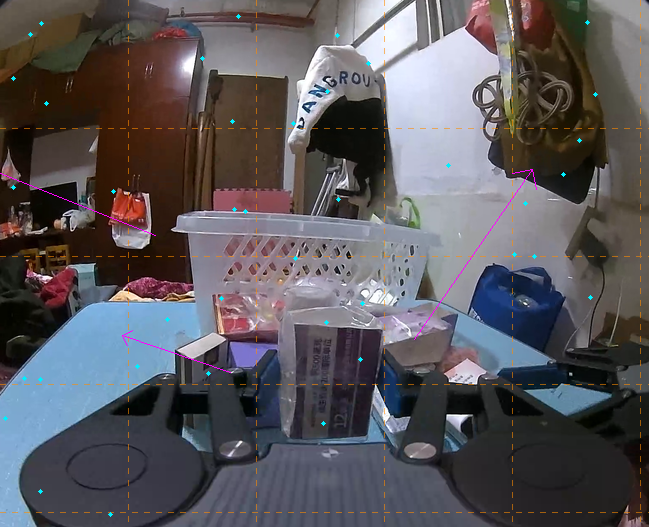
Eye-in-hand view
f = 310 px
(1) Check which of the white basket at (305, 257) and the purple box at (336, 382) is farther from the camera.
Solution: the white basket
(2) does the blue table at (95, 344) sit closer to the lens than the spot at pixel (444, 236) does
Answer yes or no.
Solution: yes
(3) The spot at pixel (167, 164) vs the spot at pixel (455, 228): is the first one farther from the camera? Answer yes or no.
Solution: yes
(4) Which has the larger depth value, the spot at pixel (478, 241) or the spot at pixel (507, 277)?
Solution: the spot at pixel (478, 241)
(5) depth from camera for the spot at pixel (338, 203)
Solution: around 76.2 inches
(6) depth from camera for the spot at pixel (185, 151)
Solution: around 85.2 inches
